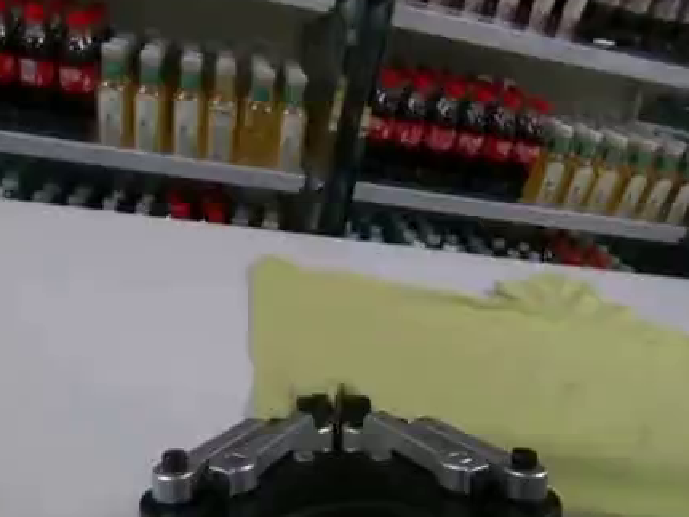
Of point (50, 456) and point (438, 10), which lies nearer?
point (50, 456)

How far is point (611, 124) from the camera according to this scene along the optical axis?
1.476 meters

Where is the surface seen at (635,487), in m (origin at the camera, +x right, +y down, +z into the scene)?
(0.195, 0.154, 0.365)

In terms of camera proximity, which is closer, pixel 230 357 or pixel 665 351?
pixel 230 357

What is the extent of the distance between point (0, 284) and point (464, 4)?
41.19 inches

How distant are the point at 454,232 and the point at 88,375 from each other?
1.239 meters

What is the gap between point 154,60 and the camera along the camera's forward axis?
1004 mm

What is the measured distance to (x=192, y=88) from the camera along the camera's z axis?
1.040 metres

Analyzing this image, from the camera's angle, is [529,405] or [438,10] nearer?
[529,405]

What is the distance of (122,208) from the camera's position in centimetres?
113.7

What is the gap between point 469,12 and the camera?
1130 millimetres

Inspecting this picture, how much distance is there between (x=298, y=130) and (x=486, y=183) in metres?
0.465

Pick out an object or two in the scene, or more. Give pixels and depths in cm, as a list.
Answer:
- T-shirt (539, 389): 45.4 cm

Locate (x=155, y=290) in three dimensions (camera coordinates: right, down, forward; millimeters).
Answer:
(-167, 28, 453)

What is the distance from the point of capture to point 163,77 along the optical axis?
1.032 meters

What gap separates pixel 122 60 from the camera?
98.8 cm

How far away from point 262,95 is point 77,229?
643mm

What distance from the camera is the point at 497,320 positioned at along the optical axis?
0.556m
